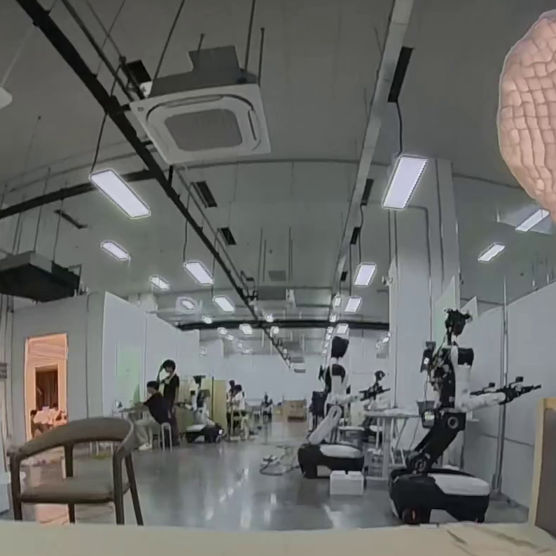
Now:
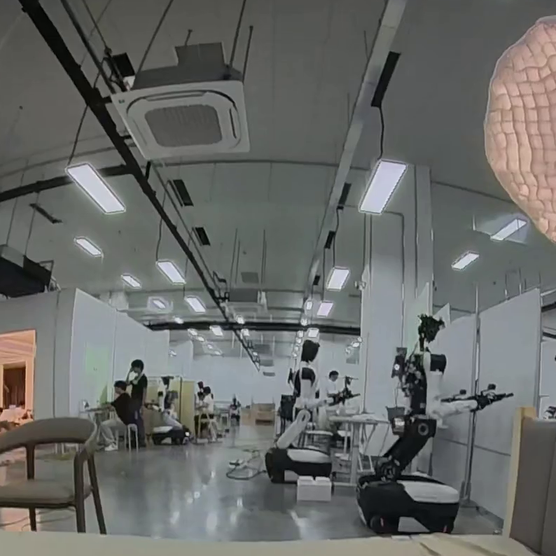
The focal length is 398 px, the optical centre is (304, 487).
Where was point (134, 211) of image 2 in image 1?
[159, 215]
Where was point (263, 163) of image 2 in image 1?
[285, 162]
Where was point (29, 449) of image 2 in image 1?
[67, 449]
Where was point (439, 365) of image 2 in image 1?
[467, 359]
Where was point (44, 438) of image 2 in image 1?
[81, 437]
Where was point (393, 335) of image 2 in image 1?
[422, 329]
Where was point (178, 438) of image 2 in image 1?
[212, 436]
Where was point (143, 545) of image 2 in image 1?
[178, 534]
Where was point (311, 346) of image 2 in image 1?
[340, 343]
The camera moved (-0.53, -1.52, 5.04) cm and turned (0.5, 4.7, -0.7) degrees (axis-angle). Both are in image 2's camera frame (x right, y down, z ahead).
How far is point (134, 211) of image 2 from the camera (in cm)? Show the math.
Match in image 1: (159, 215)
Lens distortion: too large to triangulate
Estimated depth ≈ 557.2 cm
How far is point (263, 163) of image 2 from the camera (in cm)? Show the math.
Match in image 1: (285, 162)
Lens distortion: too large to triangulate
Estimated depth ≈ 517.3 cm
